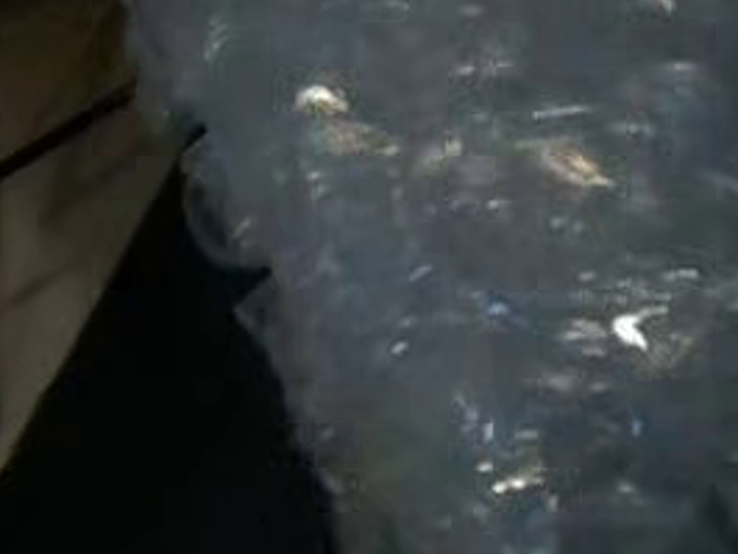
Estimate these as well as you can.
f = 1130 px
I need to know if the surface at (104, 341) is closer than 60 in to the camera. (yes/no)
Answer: yes
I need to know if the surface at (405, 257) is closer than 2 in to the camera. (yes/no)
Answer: no
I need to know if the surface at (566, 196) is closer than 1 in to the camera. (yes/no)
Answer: no
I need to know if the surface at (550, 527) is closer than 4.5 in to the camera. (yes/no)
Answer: yes
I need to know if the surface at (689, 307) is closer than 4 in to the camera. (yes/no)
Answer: yes
